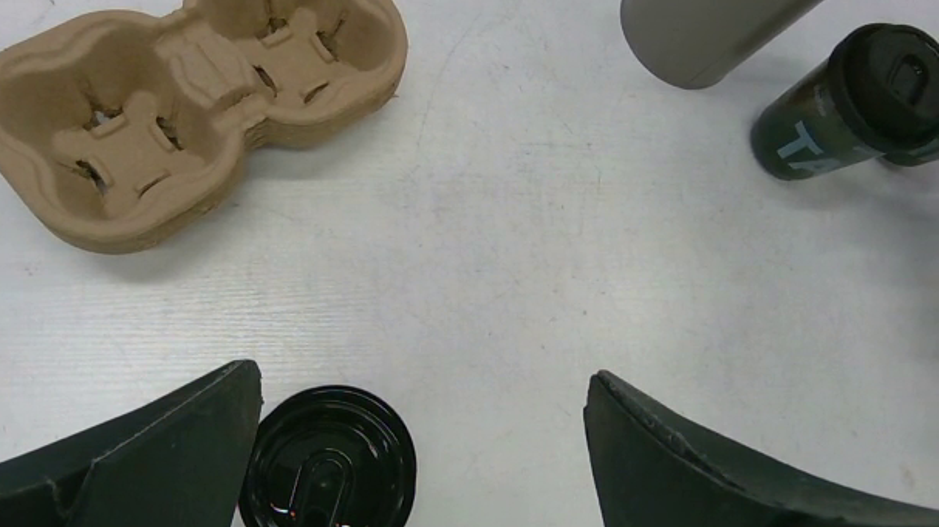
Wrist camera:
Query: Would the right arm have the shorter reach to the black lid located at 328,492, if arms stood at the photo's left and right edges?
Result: No
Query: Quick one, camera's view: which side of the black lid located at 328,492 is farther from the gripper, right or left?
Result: Left
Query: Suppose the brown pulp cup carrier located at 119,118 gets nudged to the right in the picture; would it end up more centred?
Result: Yes
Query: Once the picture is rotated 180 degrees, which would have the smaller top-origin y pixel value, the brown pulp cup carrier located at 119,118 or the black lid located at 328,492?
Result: The black lid
